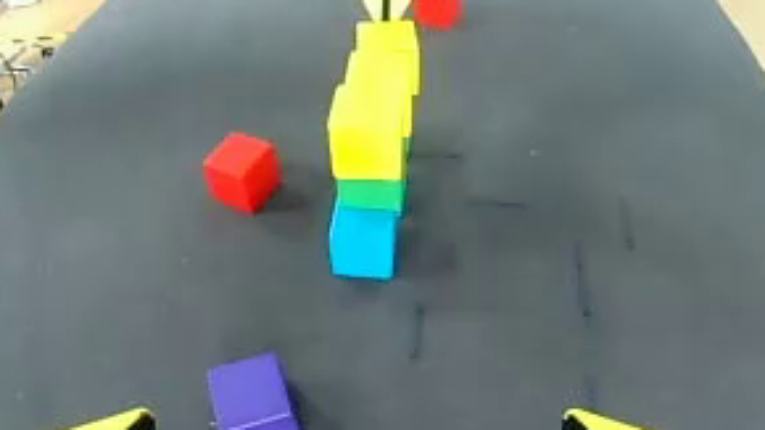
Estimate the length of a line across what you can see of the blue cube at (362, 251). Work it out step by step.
True span ≈ 3.3 cm
Edge pixels: (361, 275), (364, 209)
Span in the image = sqrt((364 - 361)^2 + (275 - 209)^2) = 66 px
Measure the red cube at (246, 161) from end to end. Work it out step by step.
True span ≈ 4.0 cm
Edge pixels: (227, 201), (259, 137)
Span in the image = sqrt((259 - 227)^2 + (201 - 137)^2) = 72 px
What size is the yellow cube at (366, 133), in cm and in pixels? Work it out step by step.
True span ≈ 3.7 cm
Edge pixels: (366, 93), (366, 178)
Span in the image = 178 - 93 = 85 px
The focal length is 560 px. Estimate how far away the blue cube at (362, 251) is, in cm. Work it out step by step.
Depth = focal length * true span / span in the image = 560 * 3.3 / 66 = 28.0 cm
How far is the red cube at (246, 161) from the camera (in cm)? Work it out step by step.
Depth = focal length * true span / span in the image = 560 * 4.0 / 72 = 31.1 cm
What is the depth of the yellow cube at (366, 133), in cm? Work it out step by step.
Depth = focal length * true span / span in the image = 560 * 3.7 / 85 = 24.4 cm
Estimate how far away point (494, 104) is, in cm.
37.3
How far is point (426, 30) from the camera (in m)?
0.445
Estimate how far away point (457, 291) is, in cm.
27.4
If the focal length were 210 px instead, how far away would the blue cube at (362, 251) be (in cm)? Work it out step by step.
Depth = focal length * true span / span in the image = 210 * 3.3 / 66 = 10.5 cm
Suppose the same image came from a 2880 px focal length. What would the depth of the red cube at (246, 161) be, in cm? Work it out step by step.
Depth = focal length * true span / span in the image = 2880 * 4.0 / 72 = 160.0 cm
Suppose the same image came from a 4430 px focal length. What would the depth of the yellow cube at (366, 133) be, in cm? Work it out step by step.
Depth = focal length * true span / span in the image = 4430 * 3.7 / 85 = 192.8 cm
